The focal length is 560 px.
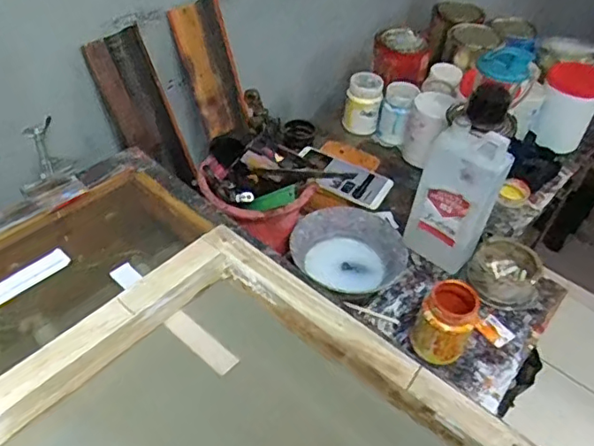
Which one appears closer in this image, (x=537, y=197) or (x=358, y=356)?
(x=358, y=356)

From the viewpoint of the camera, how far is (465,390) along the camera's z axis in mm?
698

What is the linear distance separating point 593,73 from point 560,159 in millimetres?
158

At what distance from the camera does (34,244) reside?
0.690 meters

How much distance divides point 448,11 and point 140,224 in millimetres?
744

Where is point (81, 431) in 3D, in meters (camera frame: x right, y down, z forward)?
(-0.177, 0.171, 0.464)

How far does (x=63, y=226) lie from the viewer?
2.362 ft

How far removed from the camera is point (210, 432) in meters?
0.477

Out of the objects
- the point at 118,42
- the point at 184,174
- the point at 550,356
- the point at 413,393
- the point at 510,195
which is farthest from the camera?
the point at 550,356

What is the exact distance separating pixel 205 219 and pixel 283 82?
0.521 m

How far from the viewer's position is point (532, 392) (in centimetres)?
156.7

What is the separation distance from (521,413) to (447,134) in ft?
3.629

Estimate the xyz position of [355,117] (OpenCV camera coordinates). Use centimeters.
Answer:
(10.8, -19.5, 103.9)

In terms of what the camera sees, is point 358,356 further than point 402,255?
No

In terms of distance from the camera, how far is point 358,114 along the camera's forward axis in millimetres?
1033

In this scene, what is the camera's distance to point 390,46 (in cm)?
105.7

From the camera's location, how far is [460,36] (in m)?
1.093

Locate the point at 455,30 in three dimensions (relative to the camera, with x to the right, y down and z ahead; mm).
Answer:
(309, -374, 1096)

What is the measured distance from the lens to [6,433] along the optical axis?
44.1 cm

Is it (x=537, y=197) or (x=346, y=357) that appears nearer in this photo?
(x=346, y=357)

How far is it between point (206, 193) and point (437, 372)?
0.370 m

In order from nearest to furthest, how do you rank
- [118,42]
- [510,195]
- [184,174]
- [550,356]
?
[118,42] → [184,174] → [510,195] → [550,356]

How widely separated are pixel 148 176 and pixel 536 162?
0.683m
